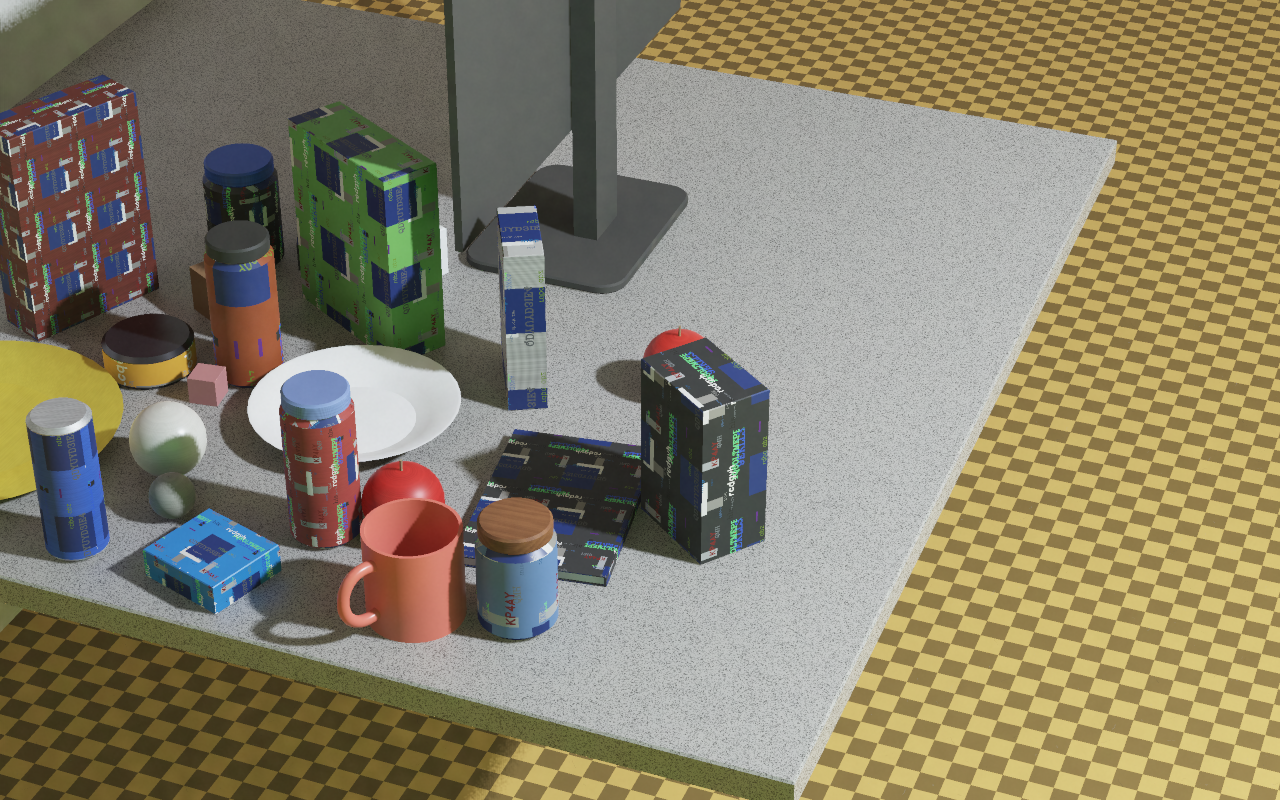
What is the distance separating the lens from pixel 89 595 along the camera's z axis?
206.6cm

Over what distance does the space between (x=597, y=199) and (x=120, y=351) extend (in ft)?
1.642

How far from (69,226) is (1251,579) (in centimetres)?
151.9

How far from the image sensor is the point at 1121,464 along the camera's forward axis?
3291 mm

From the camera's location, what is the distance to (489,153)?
229.0 centimetres

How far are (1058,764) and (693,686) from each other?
0.953 m

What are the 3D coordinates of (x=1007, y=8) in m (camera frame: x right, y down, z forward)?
(0.649, -0.691, 4.465)

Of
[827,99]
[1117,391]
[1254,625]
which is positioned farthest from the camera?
[1117,391]

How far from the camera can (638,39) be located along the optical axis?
2609 millimetres

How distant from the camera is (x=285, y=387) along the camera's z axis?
2060mm

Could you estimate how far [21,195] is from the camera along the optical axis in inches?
90.87

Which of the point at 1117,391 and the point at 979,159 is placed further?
the point at 1117,391

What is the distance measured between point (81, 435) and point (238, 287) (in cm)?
26.9

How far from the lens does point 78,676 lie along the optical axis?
2.932 meters

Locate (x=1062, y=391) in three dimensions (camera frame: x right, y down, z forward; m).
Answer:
(0.574, -0.012, 3.436)

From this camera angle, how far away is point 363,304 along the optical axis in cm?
236.2

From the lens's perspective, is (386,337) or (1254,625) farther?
(1254,625)

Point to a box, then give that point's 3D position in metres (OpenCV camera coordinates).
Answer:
(368, 229), at (-0.247, -0.155, 2.302)
